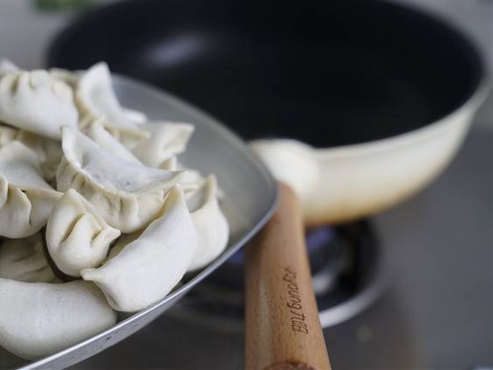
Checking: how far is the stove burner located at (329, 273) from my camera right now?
81.2 centimeters.

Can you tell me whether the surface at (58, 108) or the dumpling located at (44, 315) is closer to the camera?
The dumpling located at (44, 315).

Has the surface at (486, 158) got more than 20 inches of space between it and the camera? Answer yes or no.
Yes.

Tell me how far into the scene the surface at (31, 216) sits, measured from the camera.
52.9 centimeters.

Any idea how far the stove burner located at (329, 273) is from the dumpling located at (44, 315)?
35.6 centimeters.

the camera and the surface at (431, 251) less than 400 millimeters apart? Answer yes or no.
No.

